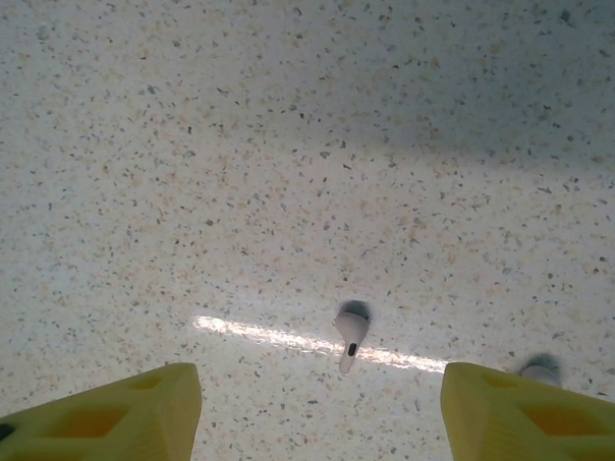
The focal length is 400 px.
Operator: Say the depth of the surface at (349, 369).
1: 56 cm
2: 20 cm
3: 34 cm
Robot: 2
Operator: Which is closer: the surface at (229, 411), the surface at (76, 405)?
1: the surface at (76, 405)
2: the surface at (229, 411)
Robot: 1
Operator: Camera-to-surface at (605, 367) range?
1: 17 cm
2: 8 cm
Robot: 1
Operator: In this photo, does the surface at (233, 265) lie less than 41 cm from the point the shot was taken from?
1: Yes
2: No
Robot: 1
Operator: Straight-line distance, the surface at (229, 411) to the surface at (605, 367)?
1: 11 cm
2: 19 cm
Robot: 2
